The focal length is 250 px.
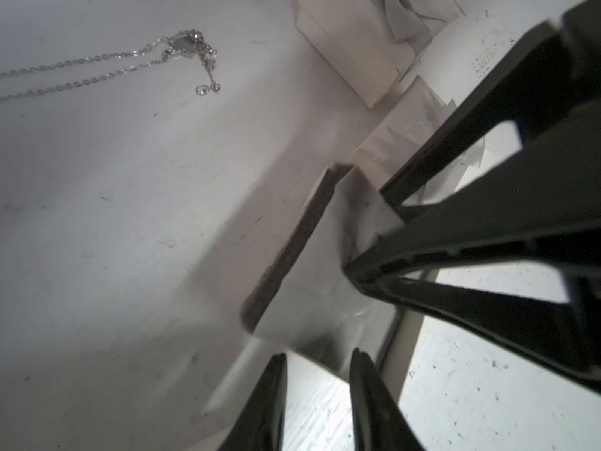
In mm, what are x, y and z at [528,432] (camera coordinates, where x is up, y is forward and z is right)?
(-119, 147, 140)

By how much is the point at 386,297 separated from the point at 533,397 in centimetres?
15.2

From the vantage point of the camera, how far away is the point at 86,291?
11.3cm

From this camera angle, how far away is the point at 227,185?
0.134m

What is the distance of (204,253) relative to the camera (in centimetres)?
12.6

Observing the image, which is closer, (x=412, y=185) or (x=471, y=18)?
(x=412, y=185)

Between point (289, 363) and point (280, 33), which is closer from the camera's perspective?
point (289, 363)

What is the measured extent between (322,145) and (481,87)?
0.088 meters

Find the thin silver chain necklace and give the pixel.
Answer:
(189,42)

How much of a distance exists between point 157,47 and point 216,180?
0.076 m

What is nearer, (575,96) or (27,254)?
(575,96)

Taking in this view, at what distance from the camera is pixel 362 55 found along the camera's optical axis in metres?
0.141

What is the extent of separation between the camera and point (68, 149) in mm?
122

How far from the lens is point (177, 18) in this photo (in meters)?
0.146

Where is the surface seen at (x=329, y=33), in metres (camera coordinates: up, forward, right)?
(0.107, 0.147, 0.018)

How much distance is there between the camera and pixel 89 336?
0.110m

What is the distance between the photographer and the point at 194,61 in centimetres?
14.3

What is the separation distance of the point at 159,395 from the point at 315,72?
0.588 feet
